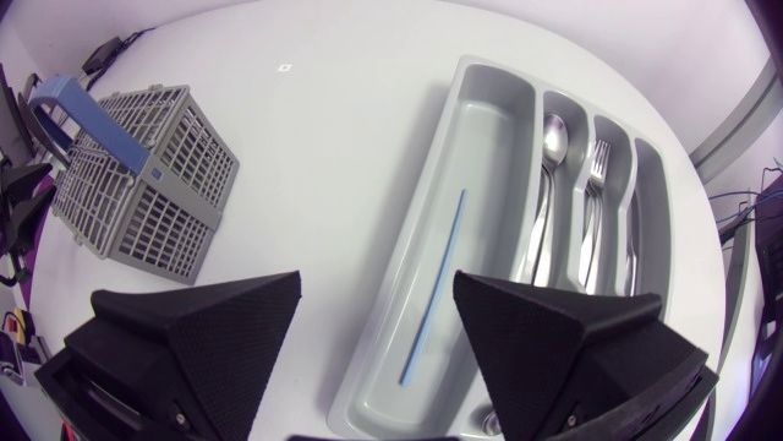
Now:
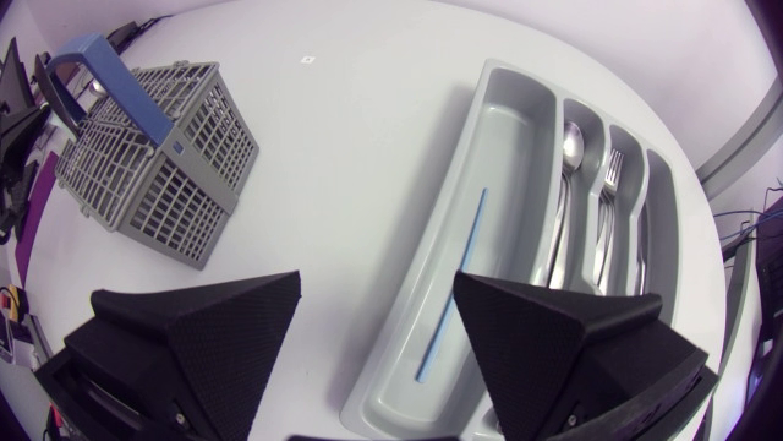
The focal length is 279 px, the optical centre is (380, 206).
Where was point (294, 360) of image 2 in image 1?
[283, 368]
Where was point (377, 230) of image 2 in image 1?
[355, 238]
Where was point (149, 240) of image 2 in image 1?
[139, 263]
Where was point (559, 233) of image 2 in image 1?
[543, 230]
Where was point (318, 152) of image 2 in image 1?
[296, 162]
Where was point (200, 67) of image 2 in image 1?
[172, 91]
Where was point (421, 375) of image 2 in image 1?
[404, 379]
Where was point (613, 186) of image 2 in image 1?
[600, 178]
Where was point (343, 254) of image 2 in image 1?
[323, 263]
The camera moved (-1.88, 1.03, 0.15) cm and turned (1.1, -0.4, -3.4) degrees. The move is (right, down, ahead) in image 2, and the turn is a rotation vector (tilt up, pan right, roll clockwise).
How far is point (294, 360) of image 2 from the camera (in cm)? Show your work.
Same point in image 1: (283, 368)
Lens distortion: too large to triangulate
Estimated depth ~ 19.0 cm
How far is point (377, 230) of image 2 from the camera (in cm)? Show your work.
Same point in image 1: (355, 238)
Lens distortion: small
With the camera's turn undone = (355, 238) rotated by (-1.1, 0.4, 3.4) degrees = (355, 242)
Shift in x = 355 - 377 = -22 px
Pixels from centre = 355 - 380 = -25 px
Depth = (focal length * move right - pixels from centre * move ahead) / shift = (279 * (-1.88) - (-25) * 0.15) / (-22) = (-524.52 - (-3.75)) / (-22) = -520.77 / (-22) = 23.7 cm
